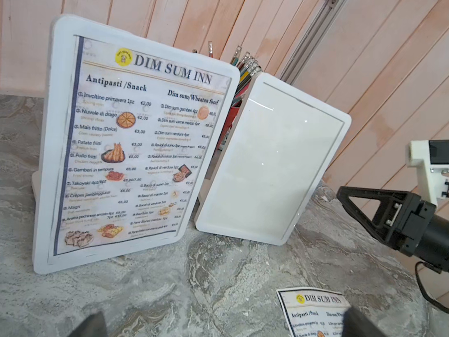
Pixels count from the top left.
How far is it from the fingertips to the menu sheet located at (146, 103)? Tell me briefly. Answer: From the fingertips, the distance to the menu sheet located at (146, 103) comes to 186 millimeters.
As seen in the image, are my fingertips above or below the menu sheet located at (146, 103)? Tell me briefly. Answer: The fingertips appear below the menu sheet located at (146, 103) in the image.
